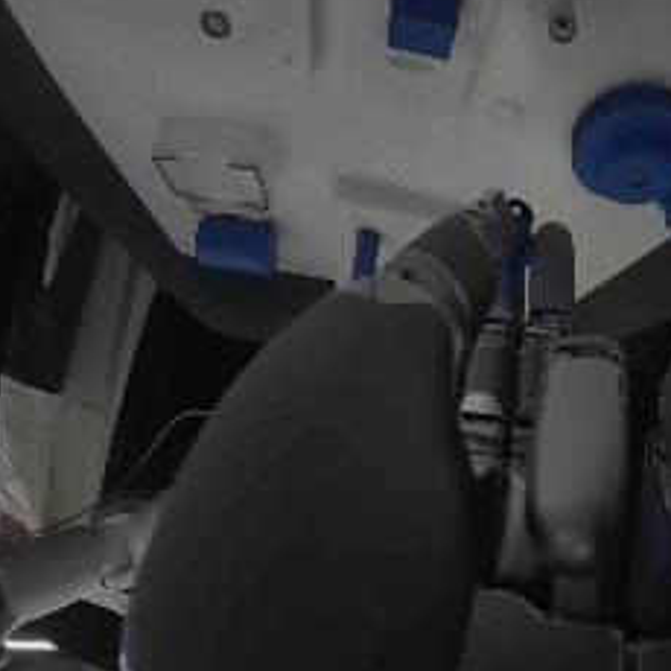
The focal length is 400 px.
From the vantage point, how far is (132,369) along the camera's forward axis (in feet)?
5.206

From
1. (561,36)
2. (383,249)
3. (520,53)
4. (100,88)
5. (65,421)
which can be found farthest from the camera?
(65,421)

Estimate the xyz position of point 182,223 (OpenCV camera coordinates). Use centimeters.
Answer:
(-13.6, -7.8, 33.9)

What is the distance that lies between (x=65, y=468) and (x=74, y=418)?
16.9 centimetres

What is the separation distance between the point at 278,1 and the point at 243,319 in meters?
0.506

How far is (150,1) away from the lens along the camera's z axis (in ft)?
0.449

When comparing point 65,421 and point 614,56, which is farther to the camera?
point 65,421

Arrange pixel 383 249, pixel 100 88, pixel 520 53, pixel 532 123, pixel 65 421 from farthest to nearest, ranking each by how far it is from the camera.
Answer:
pixel 65 421 → pixel 383 249 → pixel 100 88 → pixel 532 123 → pixel 520 53

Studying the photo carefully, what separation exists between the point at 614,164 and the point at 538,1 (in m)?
0.068

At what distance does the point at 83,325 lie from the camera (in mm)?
1476

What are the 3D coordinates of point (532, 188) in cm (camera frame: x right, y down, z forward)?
(10.9, -6.9, 20.1)

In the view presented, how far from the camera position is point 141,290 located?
64.34 inches

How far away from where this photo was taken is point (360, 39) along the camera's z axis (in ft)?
0.459

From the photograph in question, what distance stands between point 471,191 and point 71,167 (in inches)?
12.42

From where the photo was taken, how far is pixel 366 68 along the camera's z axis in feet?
0.501

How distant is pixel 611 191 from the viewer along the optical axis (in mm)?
153

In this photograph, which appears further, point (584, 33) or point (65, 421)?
point (65, 421)

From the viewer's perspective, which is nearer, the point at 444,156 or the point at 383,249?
the point at 444,156

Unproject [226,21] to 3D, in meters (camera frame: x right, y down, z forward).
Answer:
(-0.048, -0.101, 0.144)

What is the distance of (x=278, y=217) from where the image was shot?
30.0 centimetres

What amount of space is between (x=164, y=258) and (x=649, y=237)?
0.466 metres

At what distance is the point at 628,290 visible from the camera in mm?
267

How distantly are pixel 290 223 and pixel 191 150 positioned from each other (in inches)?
4.07
